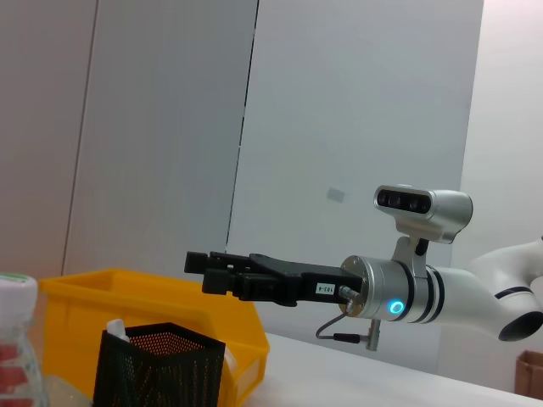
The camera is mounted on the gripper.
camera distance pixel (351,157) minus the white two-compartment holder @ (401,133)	not found
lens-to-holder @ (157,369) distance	36.8 centimeters
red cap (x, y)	not in view
